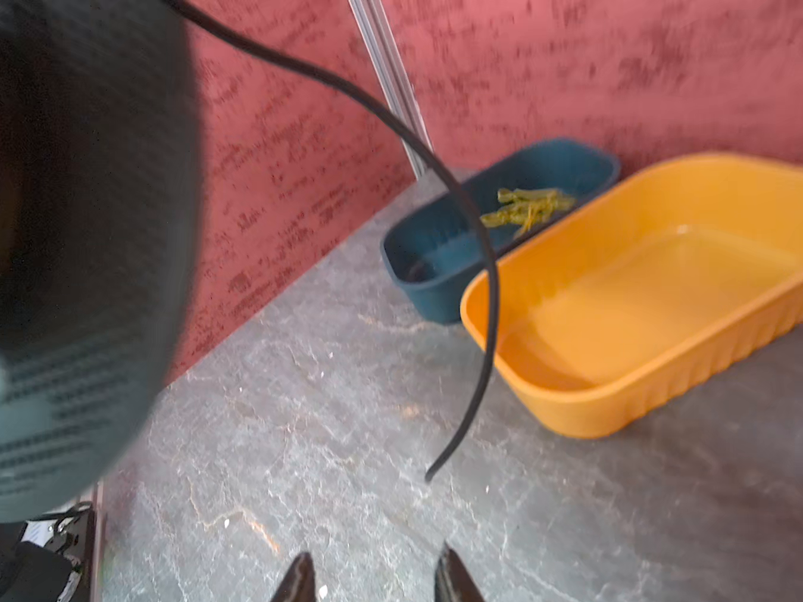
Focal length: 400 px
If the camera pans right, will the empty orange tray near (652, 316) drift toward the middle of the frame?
Yes.
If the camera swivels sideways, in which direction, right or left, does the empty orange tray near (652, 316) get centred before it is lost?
Right.
